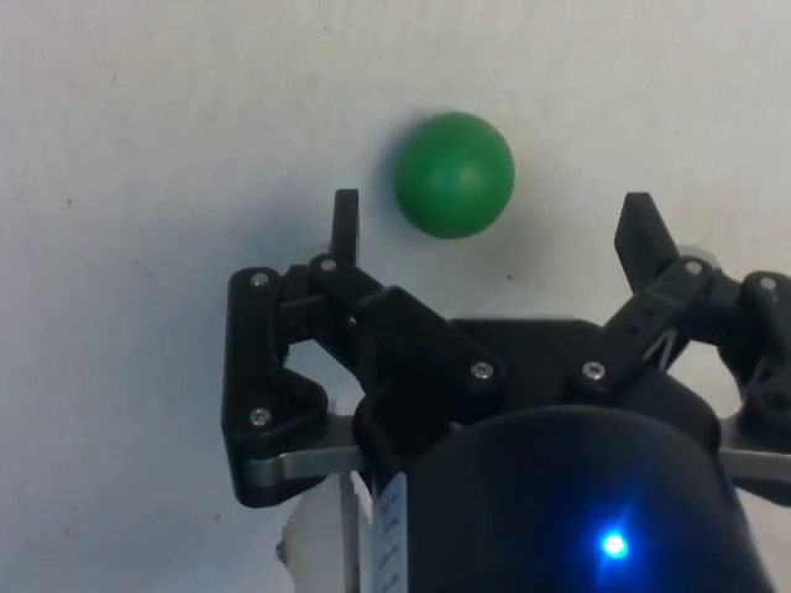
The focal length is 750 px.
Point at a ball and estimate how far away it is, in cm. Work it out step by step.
Location: (454, 169)
Opposite edges: (426, 232), (483, 120)
Apparent size = √((483 - 426)² + (232 - 120)²) = 126 px
Physical size ≈ 4.2 cm
Distance from the camera = focal length × physical size / apparent size = 750 × 4.2 / 126 = 25.0 cm
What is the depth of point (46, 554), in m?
0.390
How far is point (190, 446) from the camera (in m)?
0.356
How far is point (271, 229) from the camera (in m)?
0.294
